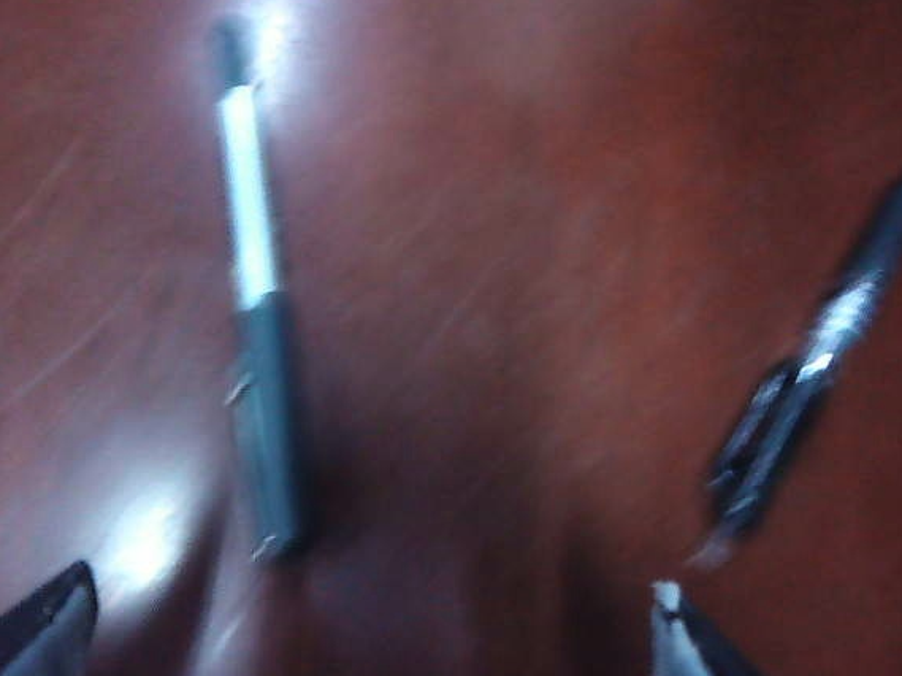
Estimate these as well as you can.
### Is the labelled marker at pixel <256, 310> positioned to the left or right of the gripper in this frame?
Left

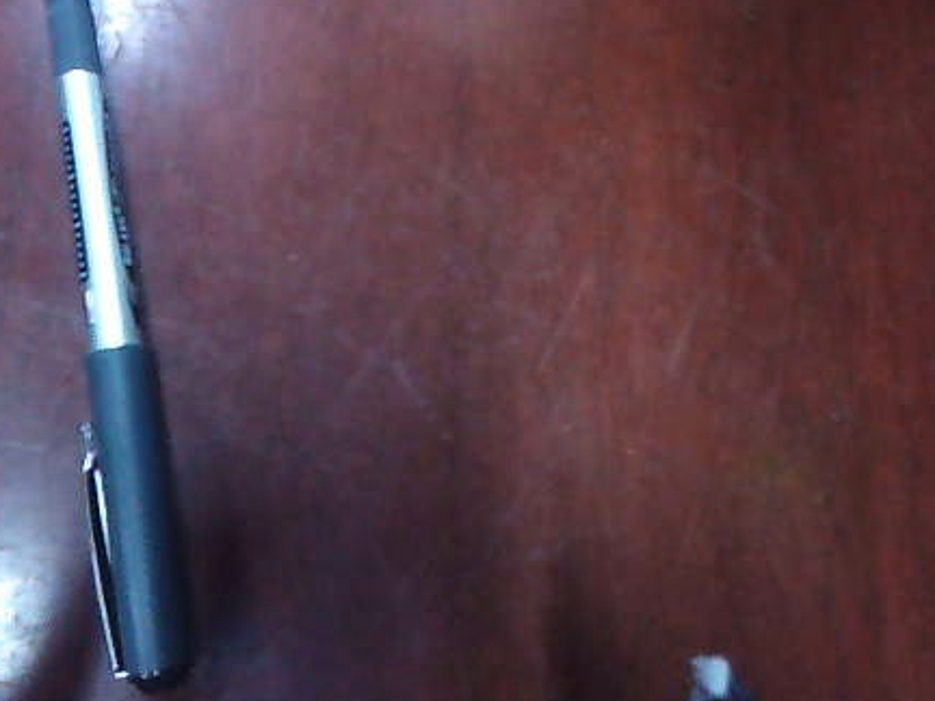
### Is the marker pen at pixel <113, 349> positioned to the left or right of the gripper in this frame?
Left

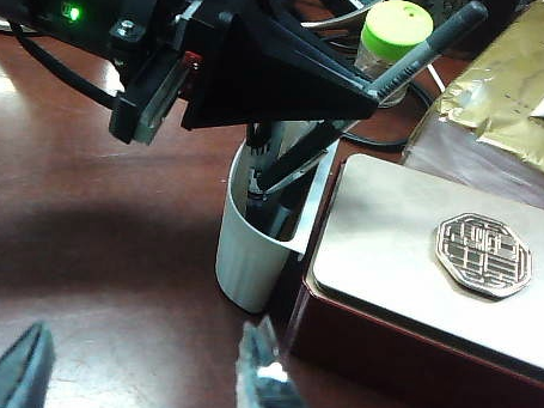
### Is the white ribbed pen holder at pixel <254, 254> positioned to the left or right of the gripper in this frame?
Right

